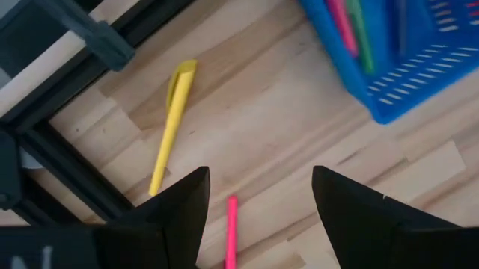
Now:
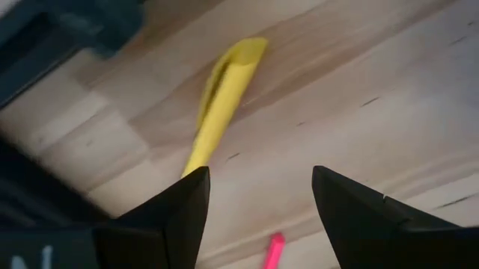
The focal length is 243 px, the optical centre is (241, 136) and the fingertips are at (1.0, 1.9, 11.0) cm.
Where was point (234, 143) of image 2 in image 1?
[190, 124]
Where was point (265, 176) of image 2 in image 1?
[213, 146]
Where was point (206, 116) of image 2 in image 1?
[170, 108]
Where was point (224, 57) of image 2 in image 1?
[176, 70]
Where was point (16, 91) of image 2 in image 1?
[64, 101]
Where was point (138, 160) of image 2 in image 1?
[134, 139]
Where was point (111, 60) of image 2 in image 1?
[119, 79]
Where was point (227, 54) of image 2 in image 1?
[177, 69]
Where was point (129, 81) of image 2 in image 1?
[128, 90]
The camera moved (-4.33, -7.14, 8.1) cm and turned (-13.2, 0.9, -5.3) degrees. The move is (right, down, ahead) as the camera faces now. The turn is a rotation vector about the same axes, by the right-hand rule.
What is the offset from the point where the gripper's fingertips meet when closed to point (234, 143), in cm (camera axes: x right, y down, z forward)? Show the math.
Same point in image 1: (190, 124)
Lens distortion: small
Without the rotation = (190, 124) rotated by (13.2, -0.9, 5.3) degrees = (188, 61)
Parallax in y = 61 − 143 = -82 px
Pixels from centre = 61 − 136 = -75 px
Depth = (focal length × move down − pixels from centre × move ahead) ÷ parallax = (243 × (-7.14) − (-75) × 8.1) ÷ (-82) = (-1735.02 − (-607.5)) ÷ (-82) = -1127.52 ÷ (-82) = 13.8 cm
Right of the camera = (x − centre x) × depth ÷ focal length = (234 − 241) × 13.8 ÷ 243 = -0.4 cm
Down from the camera = (y − centre y) × depth ÷ focal length = (143 − 136) × 13.8 ÷ 243 = 0.4 cm
From the fingertips = (right, down, depth) − fingertips = (-0.4, 0.4, 13.8) − (1.0, 1.9, 11.0) = (-1.4, -1.5, 2.8) cm
Between the fingers? no
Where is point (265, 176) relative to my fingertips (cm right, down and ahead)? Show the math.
Same point in image 1: (213, 146)
Lens distortion: small
Without the rotation = (213, 146) rotated by (13.2, -0.9, 5.3) degrees = (210, 87)
Parallax in y = 87 − 176 = -89 px
Pixels from centre = 87 − 136 = -49 px
Depth = (focal length × move down − pixels from centre × move ahead) ÷ parallax = (243 × (-7.14) − (-49) × 8.1) ÷ (-89) = (-1735.02 − (-396.9)) ÷ (-89) = -1338.12 ÷ (-89) = 15.0 cm
Right of the camera = (x − centre x) × depth ÷ focal length = (265 − 241) × 15.0 ÷ 243 = 1.5 cm
Down from the camera = (y − centre y) × depth ÷ focal length = (176 − 136) × 15.0 ÷ 243 = 2.5 cm
From the fingertips = (right, down, depth) − fingertips = (1.5, 2.5, 15.0) − (1.0, 1.9, 11.0) = (0.5, 0.6, 4.0) cm
Between the fingers? no
